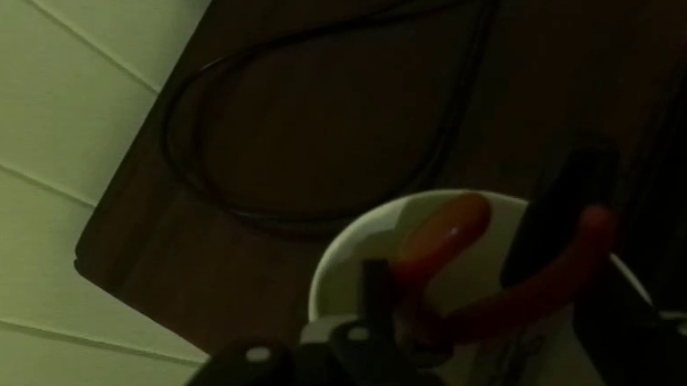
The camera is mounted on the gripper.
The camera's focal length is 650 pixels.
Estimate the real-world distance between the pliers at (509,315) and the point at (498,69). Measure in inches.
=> 7.4
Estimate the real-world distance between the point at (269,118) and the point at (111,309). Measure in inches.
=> 7.3
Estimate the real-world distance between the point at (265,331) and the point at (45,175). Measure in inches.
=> 6.5
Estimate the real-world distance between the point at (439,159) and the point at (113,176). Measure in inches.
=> 8.5
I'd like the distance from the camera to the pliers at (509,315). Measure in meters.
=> 0.149
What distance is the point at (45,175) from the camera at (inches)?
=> 14.9
